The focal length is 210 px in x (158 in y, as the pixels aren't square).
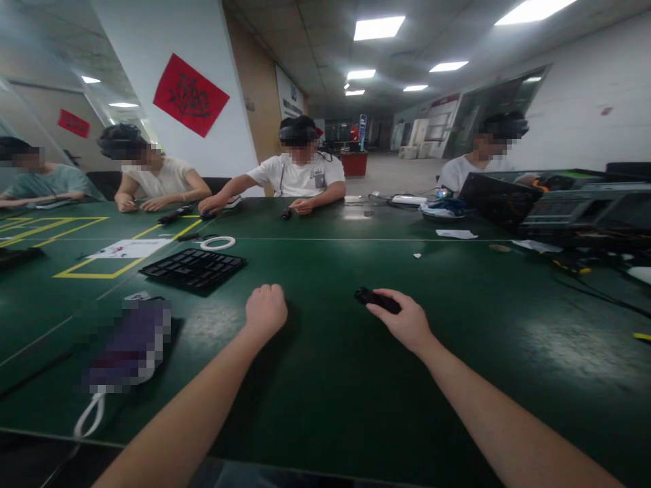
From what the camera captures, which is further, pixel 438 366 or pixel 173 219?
pixel 173 219

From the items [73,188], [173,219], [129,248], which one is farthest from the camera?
[73,188]

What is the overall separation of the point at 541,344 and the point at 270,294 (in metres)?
0.475

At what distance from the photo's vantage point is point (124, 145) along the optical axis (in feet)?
3.249

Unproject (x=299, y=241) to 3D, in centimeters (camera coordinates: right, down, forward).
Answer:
(-9.0, -1.0, 70.6)

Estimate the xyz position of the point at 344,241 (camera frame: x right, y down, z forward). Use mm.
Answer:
(62, -9, 723)

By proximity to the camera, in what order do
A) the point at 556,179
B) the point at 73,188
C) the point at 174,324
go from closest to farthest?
the point at 174,324, the point at 556,179, the point at 73,188

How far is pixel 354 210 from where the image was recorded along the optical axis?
1.005m

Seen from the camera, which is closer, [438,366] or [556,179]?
[438,366]

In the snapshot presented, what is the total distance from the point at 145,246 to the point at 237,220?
36.6 centimetres

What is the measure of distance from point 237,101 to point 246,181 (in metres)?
2.099

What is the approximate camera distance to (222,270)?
0.547 meters

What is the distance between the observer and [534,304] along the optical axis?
475 millimetres

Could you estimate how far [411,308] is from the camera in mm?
352

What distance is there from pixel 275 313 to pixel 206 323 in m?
0.148

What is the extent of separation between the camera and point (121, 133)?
955 mm

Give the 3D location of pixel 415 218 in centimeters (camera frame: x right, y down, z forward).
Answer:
(36.2, -13.7, 88.7)

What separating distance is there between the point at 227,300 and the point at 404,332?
0.357 metres

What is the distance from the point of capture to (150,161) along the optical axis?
1.058 m

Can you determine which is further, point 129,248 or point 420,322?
point 129,248

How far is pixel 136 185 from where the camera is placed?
1.261 meters

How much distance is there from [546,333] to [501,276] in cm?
20.1

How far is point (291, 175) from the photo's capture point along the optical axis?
122.6 cm
